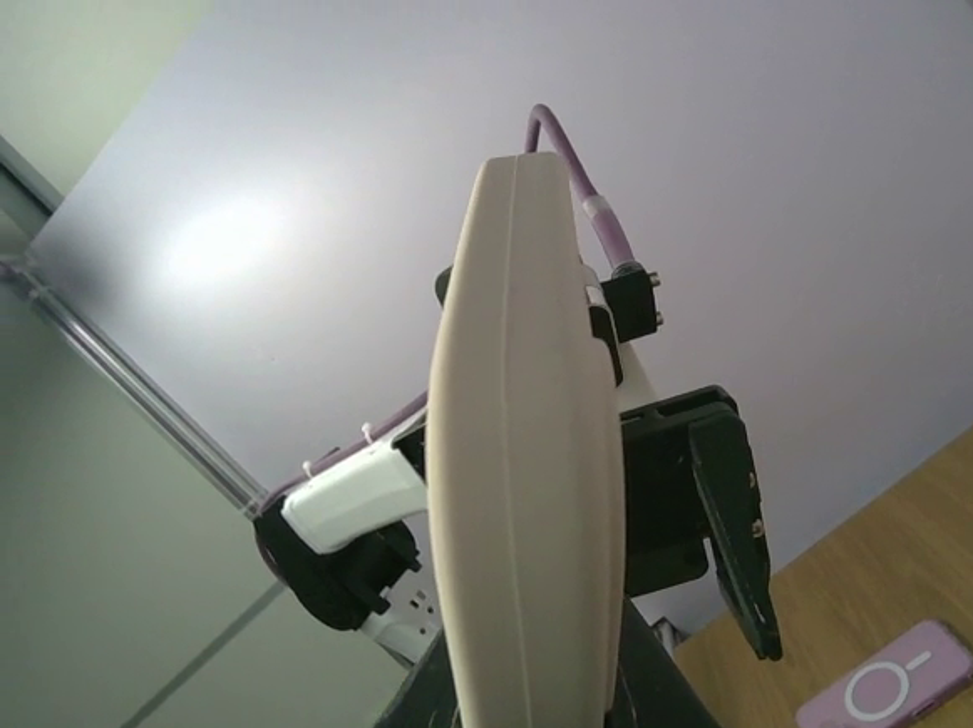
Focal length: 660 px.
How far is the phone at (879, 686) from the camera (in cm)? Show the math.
Physical span ≈ 6.5 cm
Edge pixels: (862, 662), (907, 725)
Span in the image = sqrt((907 - 862)^2 + (725 - 662)^2) = 77 px
Distance from the camera = focal length * physical span / span in the image = 660 * 6.5 / 77 = 55.7 cm
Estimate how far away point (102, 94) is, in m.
0.813
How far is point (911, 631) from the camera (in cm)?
55.2
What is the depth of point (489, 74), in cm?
73.5
